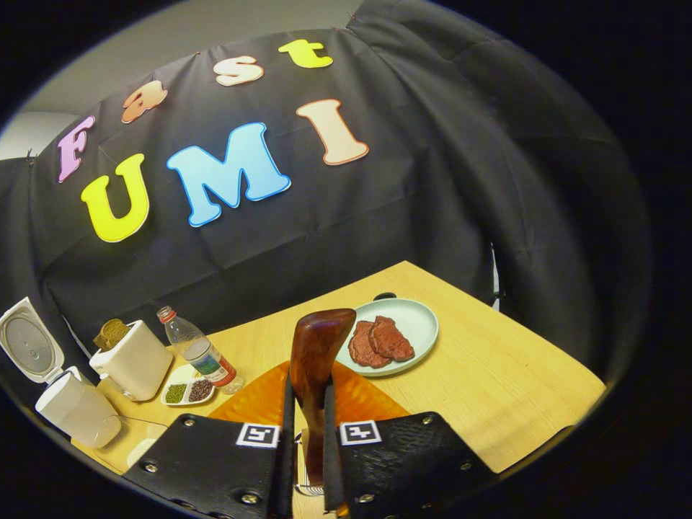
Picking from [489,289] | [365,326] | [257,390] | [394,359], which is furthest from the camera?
[489,289]

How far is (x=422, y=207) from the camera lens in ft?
2.39

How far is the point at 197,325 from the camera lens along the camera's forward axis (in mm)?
642

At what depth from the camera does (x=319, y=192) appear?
0.67m

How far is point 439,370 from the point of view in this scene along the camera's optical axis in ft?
0.96

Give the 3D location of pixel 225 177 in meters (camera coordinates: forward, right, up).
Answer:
(0.584, -0.351, 0.284)

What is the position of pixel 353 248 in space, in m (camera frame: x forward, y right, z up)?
(0.728, 0.025, 0.040)

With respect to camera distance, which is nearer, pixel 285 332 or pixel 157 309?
pixel 285 332

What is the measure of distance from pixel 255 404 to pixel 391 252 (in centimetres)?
71.3

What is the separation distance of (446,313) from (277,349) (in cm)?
36.1

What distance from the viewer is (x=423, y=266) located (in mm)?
765

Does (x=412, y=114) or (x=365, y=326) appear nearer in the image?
(x=365, y=326)

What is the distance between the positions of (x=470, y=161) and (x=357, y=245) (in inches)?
18.61

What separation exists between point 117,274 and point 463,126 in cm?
126.7

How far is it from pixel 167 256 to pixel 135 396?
0.50 metres

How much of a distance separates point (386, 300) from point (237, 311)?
1.609 feet

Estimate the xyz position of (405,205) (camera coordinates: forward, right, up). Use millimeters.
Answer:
(733, 202, 202)

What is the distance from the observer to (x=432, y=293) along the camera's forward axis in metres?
0.50

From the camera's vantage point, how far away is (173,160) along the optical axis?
20.39 inches

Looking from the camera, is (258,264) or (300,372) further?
(258,264)

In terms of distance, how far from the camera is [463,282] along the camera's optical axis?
2.340 feet

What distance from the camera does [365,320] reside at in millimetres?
456

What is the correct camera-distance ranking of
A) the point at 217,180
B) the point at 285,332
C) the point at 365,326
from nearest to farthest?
the point at 365,326 → the point at 285,332 → the point at 217,180
